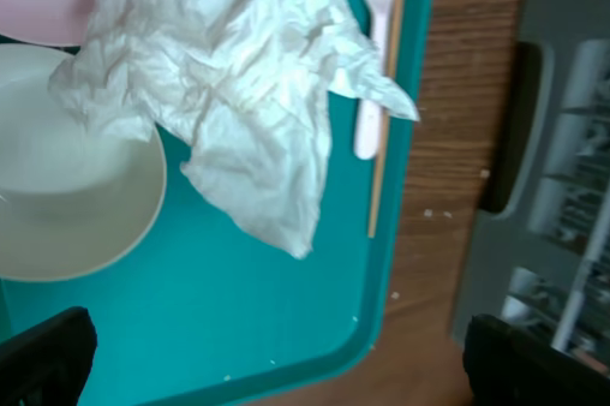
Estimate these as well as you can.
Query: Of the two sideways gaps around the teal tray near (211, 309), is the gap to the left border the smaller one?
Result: Yes
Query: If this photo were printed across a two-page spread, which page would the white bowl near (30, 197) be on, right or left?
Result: Left
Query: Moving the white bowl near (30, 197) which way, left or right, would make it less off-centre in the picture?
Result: Right
